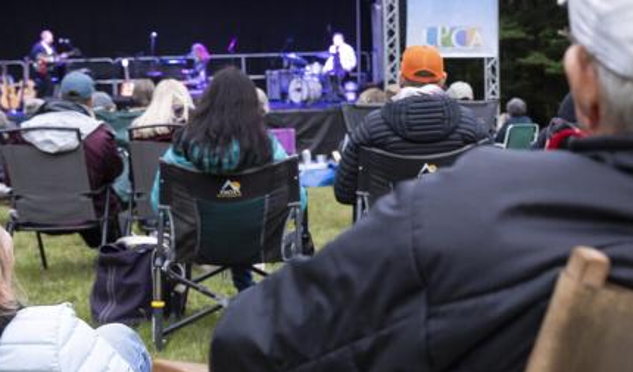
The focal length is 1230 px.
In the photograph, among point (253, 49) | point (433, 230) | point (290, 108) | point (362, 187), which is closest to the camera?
point (433, 230)

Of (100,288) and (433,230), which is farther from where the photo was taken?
(100,288)

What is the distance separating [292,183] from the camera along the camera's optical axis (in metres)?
5.05

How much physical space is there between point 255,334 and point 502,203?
285 millimetres

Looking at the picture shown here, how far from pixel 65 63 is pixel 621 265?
1517cm

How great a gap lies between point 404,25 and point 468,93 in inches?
200

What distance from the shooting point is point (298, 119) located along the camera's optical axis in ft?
43.6

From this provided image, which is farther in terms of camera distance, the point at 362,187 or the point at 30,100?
the point at 30,100

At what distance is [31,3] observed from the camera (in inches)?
724

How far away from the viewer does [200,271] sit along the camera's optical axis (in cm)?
669

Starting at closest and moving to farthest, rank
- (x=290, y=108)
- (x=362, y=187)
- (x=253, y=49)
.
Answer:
(x=362, y=187), (x=290, y=108), (x=253, y=49)

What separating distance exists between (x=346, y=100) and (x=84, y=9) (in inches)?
210

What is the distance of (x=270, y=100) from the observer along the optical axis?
49.5ft

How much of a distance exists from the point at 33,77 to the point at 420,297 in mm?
15796

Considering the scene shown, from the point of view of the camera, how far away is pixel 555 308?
898mm

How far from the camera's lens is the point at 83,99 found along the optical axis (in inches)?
302

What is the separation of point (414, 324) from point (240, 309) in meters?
0.21

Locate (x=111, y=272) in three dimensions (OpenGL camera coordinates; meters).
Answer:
(-0.86, -0.37, -5.32)

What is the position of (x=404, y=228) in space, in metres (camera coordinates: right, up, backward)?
(0.07, -0.04, -1.05)

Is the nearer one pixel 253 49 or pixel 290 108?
pixel 290 108

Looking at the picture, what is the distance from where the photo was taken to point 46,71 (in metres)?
15.6

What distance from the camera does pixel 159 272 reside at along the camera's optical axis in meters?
5.01

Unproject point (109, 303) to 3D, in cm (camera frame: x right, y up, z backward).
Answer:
(-87, -50, -530)
